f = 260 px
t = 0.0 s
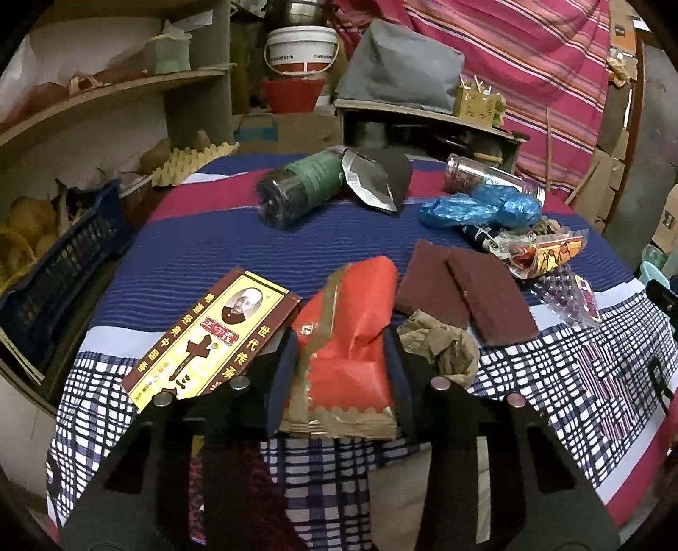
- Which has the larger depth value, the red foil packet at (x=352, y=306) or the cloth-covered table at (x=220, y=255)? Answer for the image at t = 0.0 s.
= cloth-covered table
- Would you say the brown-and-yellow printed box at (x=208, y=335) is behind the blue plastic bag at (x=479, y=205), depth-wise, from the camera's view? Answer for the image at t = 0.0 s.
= no
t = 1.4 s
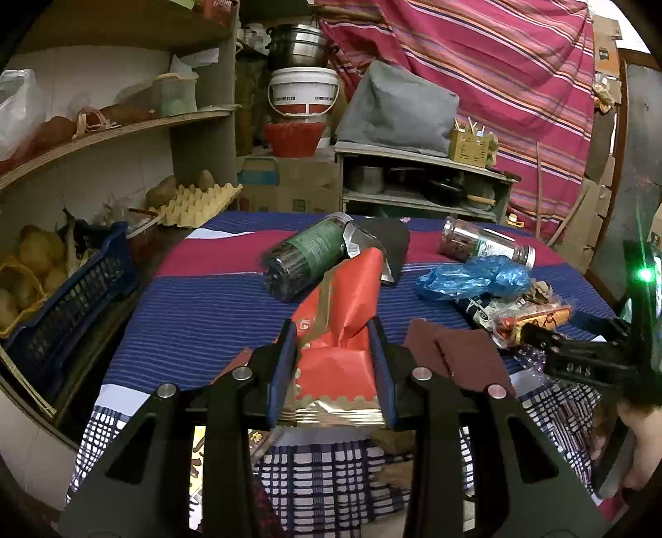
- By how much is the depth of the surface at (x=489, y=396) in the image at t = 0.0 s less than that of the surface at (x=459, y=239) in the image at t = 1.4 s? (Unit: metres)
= 0.202
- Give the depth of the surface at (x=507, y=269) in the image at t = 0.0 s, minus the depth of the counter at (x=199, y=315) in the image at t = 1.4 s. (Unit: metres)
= -0.044
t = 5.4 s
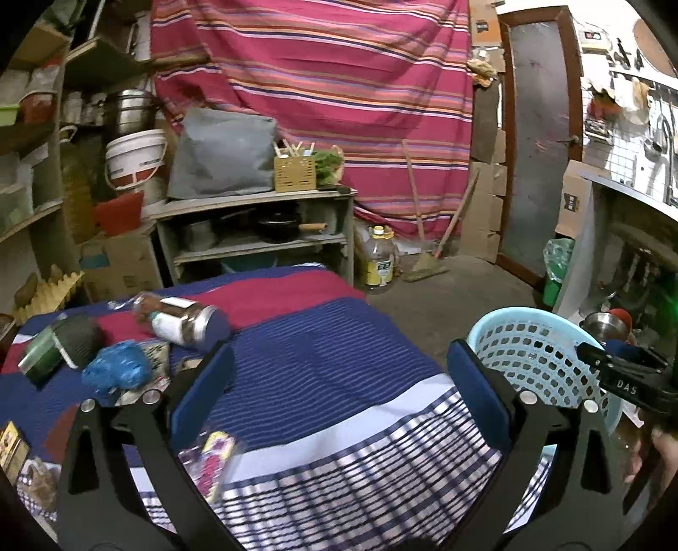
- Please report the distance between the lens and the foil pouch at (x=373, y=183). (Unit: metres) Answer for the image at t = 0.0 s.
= 0.272
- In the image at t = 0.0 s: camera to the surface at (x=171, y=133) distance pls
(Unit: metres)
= 0.697
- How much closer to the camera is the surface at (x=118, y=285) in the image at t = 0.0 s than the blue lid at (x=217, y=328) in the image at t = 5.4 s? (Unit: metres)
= 0.093
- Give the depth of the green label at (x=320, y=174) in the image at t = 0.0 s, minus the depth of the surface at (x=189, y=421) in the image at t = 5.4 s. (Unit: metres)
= 0.195
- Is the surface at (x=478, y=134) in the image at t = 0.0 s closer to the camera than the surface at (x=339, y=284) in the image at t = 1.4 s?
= no
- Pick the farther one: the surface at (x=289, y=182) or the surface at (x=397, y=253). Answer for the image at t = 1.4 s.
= surface at (x=289, y=182)
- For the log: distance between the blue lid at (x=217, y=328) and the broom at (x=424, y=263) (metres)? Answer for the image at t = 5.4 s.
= 1.408
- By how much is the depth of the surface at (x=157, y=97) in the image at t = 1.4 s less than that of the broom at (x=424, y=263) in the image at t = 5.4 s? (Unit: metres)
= 1.116
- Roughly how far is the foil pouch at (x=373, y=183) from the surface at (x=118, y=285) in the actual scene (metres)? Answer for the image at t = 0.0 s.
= 0.285
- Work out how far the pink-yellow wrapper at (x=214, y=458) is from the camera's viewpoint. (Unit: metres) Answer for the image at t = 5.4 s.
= 0.155
